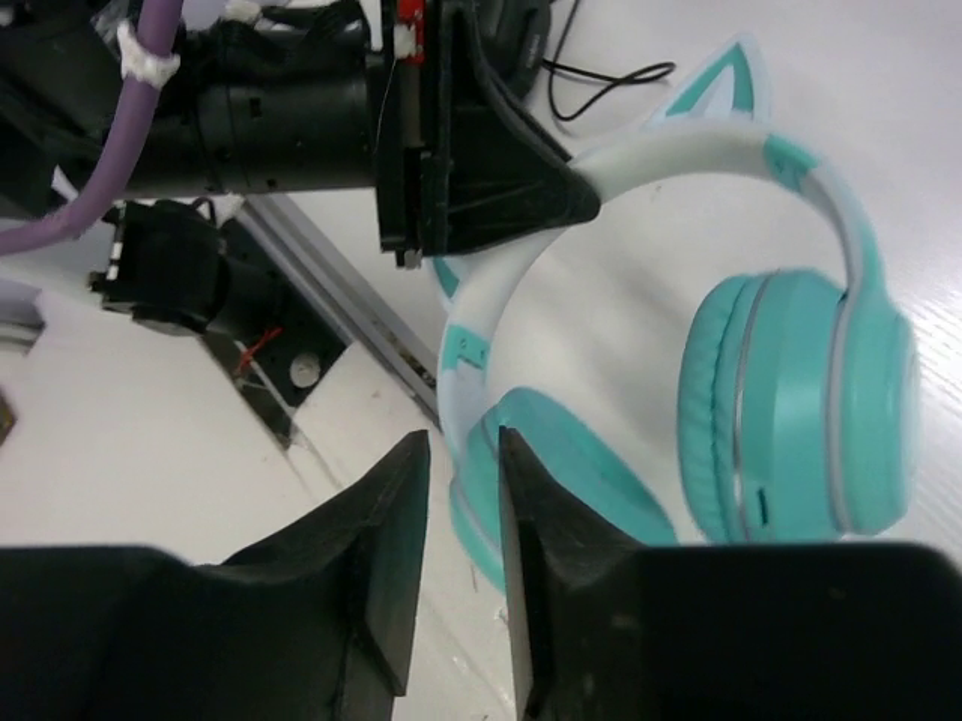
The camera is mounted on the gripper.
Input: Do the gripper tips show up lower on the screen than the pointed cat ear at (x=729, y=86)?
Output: Yes
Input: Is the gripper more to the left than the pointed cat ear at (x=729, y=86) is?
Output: Yes
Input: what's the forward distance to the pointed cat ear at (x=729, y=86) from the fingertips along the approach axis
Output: ~0.143 m
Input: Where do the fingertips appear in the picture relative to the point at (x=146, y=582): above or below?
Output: Above
